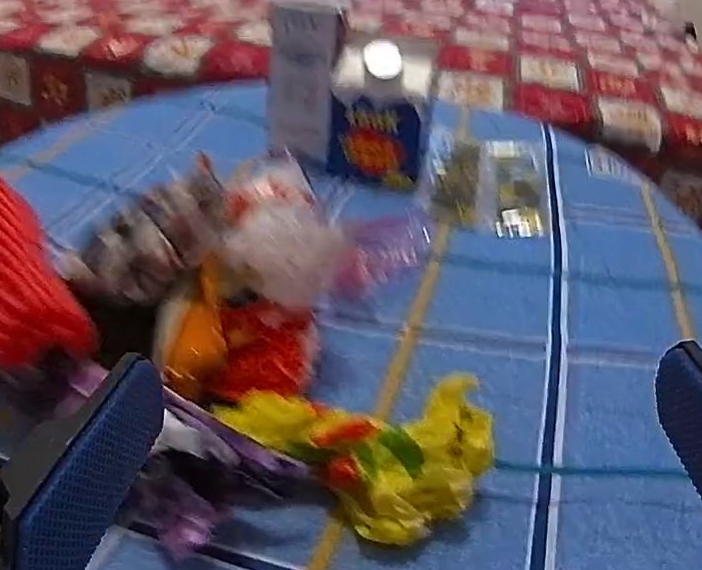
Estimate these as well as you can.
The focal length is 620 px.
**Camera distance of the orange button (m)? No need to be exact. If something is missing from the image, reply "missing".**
missing

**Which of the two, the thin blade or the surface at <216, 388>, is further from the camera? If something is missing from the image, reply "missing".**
missing

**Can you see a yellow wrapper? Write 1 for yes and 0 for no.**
1

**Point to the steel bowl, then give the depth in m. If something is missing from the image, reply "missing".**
missing

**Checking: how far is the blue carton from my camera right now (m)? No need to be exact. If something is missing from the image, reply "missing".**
0.45

